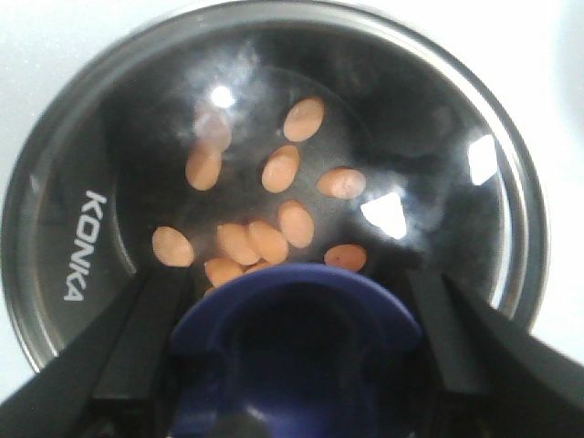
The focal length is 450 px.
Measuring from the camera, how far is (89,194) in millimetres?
195

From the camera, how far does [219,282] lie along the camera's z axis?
0.761ft

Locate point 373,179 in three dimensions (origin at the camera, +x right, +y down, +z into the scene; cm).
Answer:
(4.4, -1.1, 24.4)

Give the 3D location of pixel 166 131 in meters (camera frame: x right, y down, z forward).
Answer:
(-0.062, -0.033, 0.221)

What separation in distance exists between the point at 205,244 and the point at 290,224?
1.80 inches

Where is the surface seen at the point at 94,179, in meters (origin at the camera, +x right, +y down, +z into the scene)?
(-0.087, -0.008, 0.197)

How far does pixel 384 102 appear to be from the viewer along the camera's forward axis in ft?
0.721

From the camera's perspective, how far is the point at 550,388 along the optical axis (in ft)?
0.221

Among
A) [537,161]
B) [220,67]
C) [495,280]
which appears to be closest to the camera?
[495,280]

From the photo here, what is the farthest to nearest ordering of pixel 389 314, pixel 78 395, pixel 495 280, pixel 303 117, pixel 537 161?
pixel 537 161 > pixel 303 117 > pixel 495 280 > pixel 389 314 > pixel 78 395

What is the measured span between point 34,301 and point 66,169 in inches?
1.76

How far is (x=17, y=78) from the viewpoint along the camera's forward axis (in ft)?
0.688

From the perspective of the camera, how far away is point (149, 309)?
0.091 meters

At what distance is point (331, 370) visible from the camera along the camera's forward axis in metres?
0.092

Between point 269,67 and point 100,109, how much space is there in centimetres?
9.2

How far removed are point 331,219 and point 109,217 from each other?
113mm

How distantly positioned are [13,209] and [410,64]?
14.0cm

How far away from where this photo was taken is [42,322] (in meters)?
0.148

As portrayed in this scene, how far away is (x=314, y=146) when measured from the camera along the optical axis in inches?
9.28

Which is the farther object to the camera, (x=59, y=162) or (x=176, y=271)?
(x=59, y=162)

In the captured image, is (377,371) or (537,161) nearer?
(377,371)

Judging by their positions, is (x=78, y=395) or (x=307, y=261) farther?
(x=307, y=261)

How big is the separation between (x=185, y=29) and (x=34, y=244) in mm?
84
